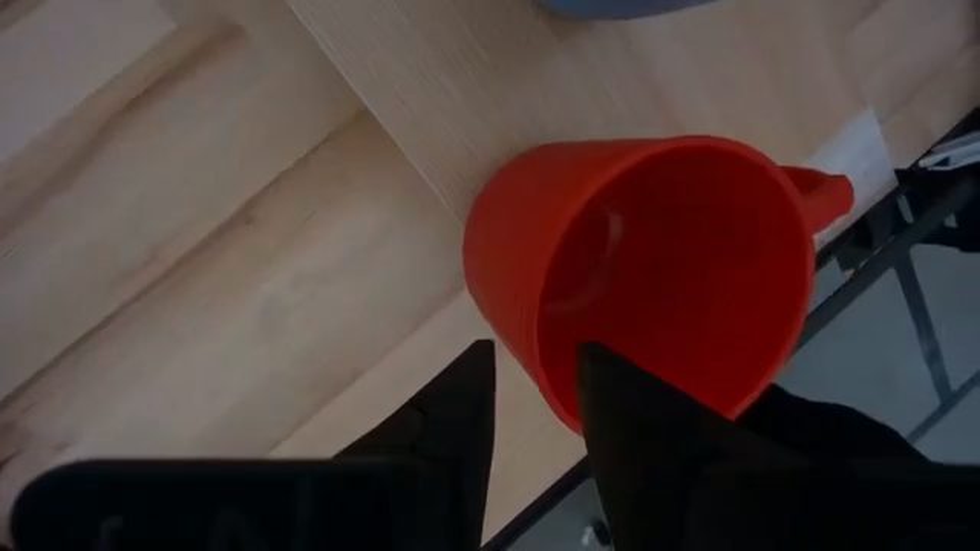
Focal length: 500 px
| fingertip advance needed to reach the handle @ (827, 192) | 0.06 m |
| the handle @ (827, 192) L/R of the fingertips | right |
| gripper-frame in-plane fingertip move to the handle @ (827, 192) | 0.09 m right and 0.03 m up |
